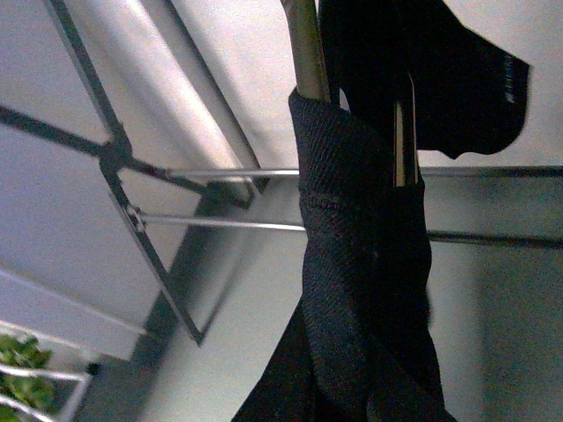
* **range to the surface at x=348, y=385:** 6.5cm
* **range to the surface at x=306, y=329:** 7.2cm
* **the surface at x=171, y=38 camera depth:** 107.4cm
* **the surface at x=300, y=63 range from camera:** 8.0cm
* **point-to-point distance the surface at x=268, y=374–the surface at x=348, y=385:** 1.5cm
